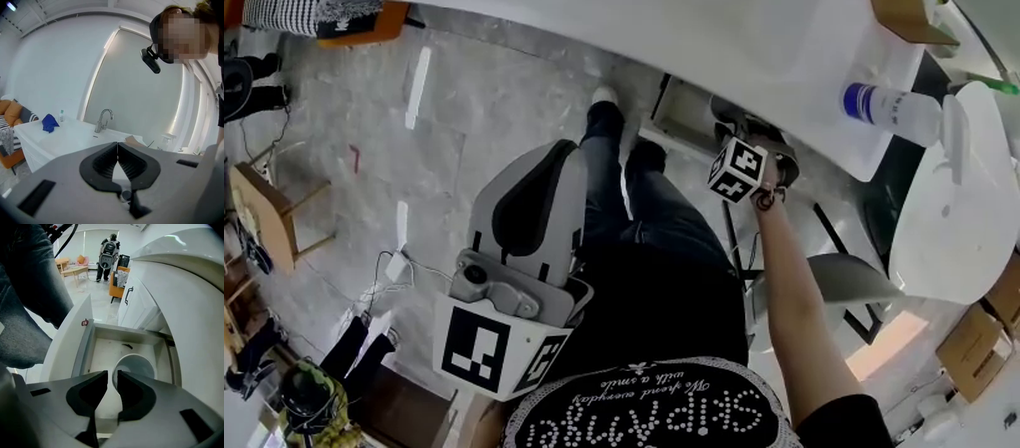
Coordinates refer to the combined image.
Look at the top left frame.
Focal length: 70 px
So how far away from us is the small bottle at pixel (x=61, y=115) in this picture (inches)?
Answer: 23 inches
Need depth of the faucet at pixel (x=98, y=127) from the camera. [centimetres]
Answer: 63 centimetres
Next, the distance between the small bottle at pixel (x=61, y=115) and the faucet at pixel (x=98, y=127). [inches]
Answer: 15 inches
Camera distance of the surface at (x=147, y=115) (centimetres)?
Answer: 92 centimetres
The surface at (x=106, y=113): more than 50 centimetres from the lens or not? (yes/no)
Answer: Yes
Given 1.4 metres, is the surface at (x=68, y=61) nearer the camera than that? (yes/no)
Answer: Yes
